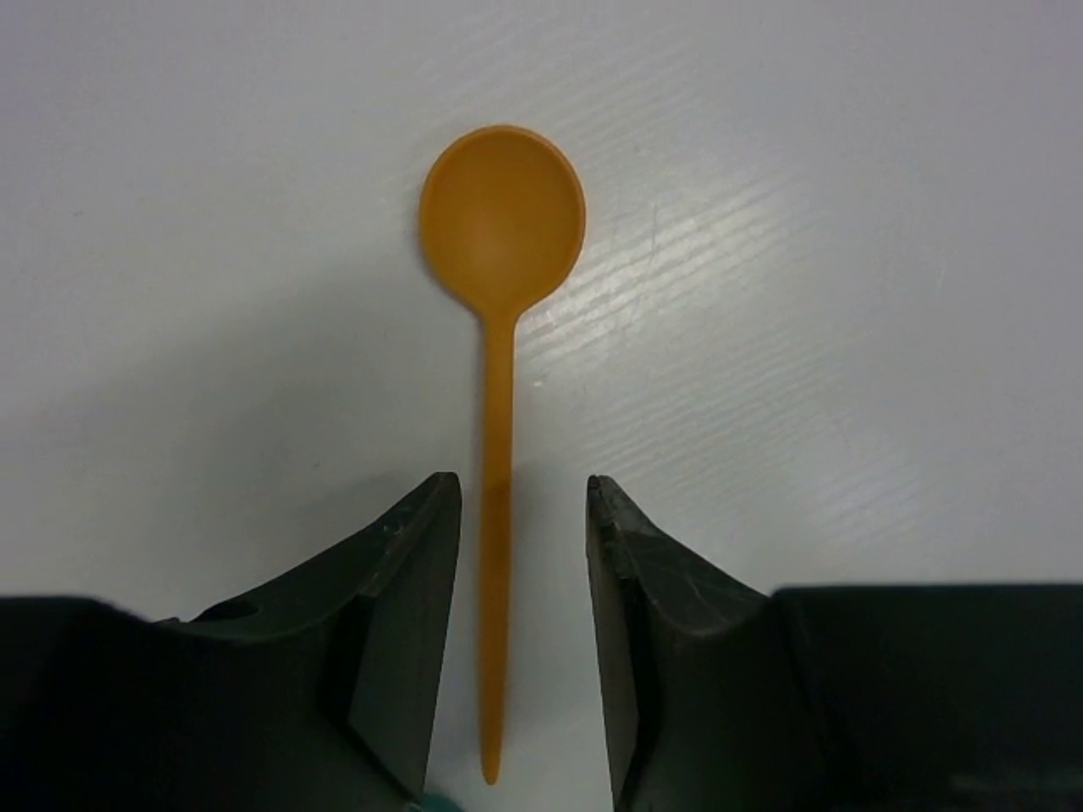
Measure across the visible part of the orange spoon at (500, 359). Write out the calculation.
True size ≈ 16.5 cm
Edge pixels: (500, 126), (500, 758)
Size in pixels = 758 - 126 = 632 px
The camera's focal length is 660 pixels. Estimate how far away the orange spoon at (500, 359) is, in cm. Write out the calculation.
Depth = focal length · true size / size in pixels = 660 · 16.5 / 632 = 17.2 cm
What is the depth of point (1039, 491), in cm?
19.2
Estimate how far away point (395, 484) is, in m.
0.170
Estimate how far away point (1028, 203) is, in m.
0.181
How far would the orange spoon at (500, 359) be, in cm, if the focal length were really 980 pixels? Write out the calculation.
Depth = focal length · true size / size in pixels = 980 · 16.5 / 632 = 25.6 cm
